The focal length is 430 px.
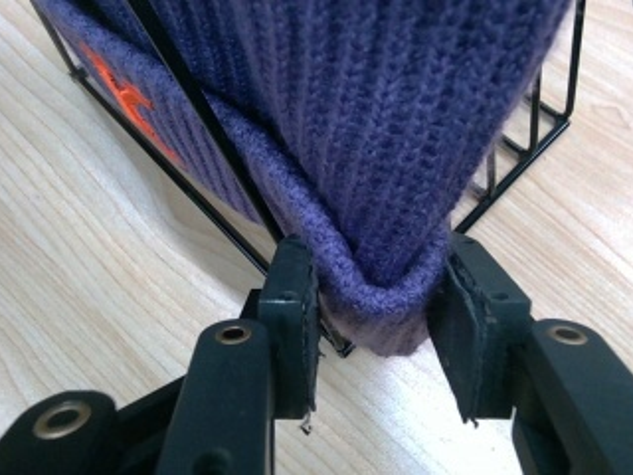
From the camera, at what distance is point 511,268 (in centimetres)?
17.9

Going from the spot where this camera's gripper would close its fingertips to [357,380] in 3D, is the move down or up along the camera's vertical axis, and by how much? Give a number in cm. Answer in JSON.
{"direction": "down", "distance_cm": 4.8}

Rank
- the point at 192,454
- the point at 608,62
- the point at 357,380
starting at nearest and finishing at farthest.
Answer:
the point at 192,454, the point at 357,380, the point at 608,62

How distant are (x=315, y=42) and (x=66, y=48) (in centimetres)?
22.0

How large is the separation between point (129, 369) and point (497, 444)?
5.50 inches

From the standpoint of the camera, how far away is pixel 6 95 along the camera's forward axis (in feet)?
0.708

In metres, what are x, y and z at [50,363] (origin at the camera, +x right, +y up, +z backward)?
(-0.100, -0.048, -0.167)

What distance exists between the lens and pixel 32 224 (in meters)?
0.189

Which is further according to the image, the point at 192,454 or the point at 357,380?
the point at 357,380

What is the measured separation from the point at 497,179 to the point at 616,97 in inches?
3.43

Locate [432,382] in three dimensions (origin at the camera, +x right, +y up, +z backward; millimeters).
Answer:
(44, -56, -162)

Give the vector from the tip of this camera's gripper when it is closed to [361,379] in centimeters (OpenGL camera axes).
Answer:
(0.2, -4.7, -5.1)

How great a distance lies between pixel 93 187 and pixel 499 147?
0.187m

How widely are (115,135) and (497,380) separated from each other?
0.199 m

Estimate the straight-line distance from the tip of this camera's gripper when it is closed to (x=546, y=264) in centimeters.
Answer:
10.8

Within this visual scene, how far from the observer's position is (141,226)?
0.188 m

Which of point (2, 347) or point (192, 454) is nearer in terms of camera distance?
point (192, 454)

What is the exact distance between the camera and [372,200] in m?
0.067

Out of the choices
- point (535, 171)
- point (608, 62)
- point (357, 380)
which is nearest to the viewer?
point (357, 380)

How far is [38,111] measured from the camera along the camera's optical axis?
0.212 metres

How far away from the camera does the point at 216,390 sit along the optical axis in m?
0.053

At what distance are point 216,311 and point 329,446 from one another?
6.6cm

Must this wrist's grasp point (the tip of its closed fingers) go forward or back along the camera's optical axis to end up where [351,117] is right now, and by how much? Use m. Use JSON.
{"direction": "back", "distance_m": 0.050}

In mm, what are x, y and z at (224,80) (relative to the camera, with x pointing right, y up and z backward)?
(-19, 33, -90)

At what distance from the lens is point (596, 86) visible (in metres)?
0.216

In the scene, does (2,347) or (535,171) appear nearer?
(2,347)

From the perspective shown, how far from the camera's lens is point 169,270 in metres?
0.181
